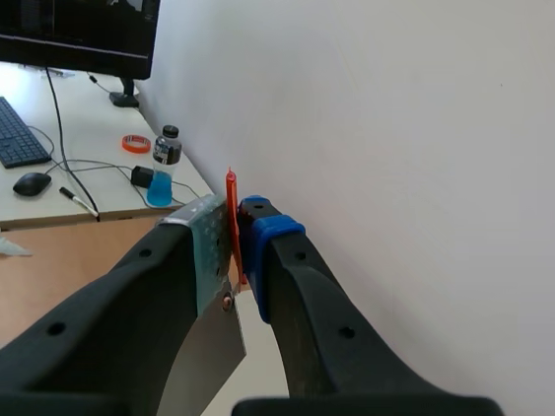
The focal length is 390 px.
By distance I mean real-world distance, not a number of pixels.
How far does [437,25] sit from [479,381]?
22.07 inches

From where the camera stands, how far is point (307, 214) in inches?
34.80

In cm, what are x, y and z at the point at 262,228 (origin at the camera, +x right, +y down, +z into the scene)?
(-0.4, 0.5, 10.2)

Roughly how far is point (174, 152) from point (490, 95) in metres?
0.71

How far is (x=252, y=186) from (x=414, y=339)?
0.56 metres

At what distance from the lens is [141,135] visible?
1.35 metres

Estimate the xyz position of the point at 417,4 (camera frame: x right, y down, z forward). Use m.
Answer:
(0.225, -0.328, 0.613)

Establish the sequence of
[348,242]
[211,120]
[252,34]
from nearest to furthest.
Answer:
[348,242]
[252,34]
[211,120]

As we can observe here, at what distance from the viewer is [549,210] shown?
1.651 ft

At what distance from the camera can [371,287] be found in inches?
29.89

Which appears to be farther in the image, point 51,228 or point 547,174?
point 51,228

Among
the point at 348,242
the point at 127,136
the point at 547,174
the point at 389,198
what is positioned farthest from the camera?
the point at 127,136

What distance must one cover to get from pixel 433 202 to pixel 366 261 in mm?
190

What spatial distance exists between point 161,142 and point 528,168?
2.561 ft

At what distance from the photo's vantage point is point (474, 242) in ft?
1.93

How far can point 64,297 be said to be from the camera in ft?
2.45

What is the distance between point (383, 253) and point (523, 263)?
0.780 feet

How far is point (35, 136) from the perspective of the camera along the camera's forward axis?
1.14 meters

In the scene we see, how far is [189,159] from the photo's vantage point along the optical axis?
1.34 metres

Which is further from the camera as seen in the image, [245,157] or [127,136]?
[127,136]

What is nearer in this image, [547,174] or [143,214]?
[547,174]

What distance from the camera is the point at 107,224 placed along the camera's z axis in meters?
0.95

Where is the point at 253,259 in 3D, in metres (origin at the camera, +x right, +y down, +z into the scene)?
(-0.007, 0.014, 0.107)
